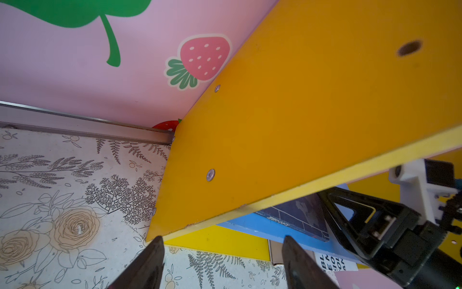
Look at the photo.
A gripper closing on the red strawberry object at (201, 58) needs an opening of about 6.3 centimeters.
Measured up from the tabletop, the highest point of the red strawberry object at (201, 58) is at 17.3 centimeters.
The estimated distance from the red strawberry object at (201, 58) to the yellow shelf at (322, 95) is 18.1 centimeters.
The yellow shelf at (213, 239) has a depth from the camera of 26.4 centimeters.
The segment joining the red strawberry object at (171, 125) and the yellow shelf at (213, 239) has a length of 20.9 centimeters.
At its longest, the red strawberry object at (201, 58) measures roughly 9.0 centimeters.
